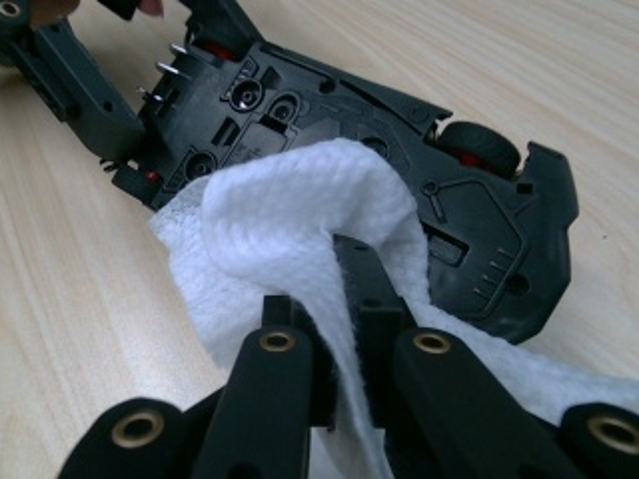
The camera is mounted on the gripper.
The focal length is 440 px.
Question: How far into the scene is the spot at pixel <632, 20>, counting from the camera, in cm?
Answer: 20.5

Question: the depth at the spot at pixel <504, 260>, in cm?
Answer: 9.1

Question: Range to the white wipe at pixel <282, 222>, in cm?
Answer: 9.4

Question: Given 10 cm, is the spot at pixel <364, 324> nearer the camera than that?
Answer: yes

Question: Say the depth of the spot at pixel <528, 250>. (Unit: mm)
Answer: 91

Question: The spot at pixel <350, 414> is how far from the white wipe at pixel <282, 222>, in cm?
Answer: 4.1

